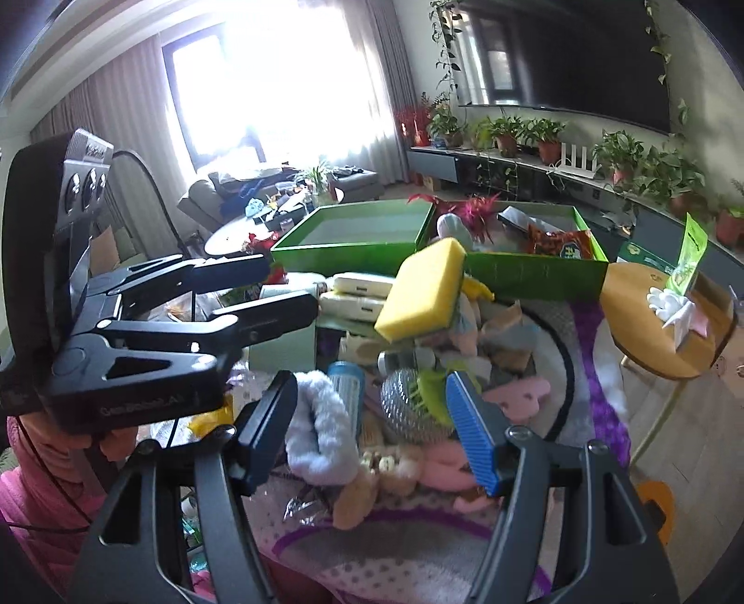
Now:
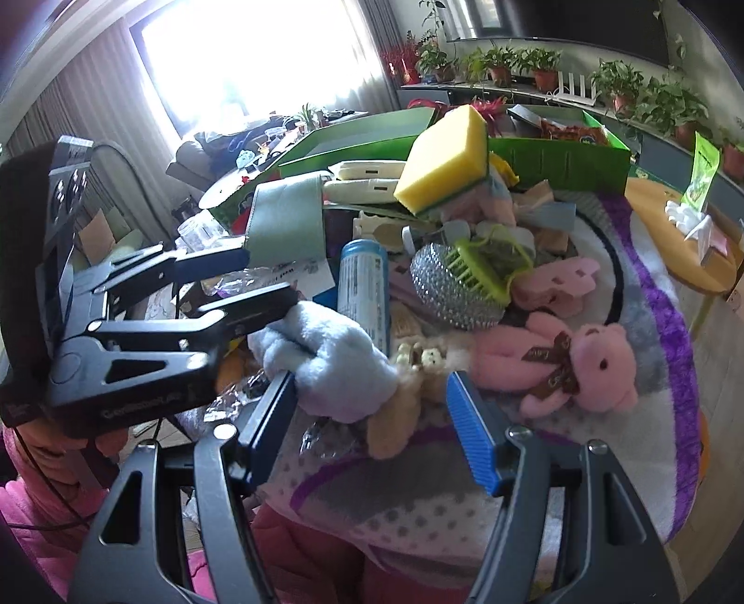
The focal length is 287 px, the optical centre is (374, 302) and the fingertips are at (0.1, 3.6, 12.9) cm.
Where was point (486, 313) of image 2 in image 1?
[434, 433]
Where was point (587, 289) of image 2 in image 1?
[529, 414]
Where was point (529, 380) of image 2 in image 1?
[462, 485]
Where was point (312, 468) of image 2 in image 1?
[292, 527]
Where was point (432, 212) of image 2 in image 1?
[405, 341]
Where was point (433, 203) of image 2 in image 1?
[406, 337]
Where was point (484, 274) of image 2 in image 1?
[435, 405]
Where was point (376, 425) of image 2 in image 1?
[340, 508]
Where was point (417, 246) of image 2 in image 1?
[390, 367]
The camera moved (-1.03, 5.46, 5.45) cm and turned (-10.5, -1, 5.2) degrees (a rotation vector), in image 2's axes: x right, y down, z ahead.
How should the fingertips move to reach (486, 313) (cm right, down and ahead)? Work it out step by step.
Match in image 1: (434, 433)
Lens distortion: too large to triangulate
Estimated depth: about 17.4 cm
Right of the camera: about 7.2 cm
Down from the camera: about 0.7 cm
From the fingertips = (right, down, depth) - fingertips = (7.2, 0.7, 17.4) - (0.1, 3.6, 12.9) = (7.1, -2.9, 4.5) cm
Between the fingers? no
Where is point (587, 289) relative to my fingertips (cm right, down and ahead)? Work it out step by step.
Match in image 1: (529, 414)
Lens distortion: too large to triangulate
Estimated depth: about 16.9 cm
Right of the camera: about 15.8 cm
Down from the camera: about -1.0 cm
From the fingertips = (right, down, depth) - fingertips = (15.8, -1.0, 16.9) - (0.1, 3.6, 12.9) = (15.7, -4.6, 4.0) cm
Between the fingers? no
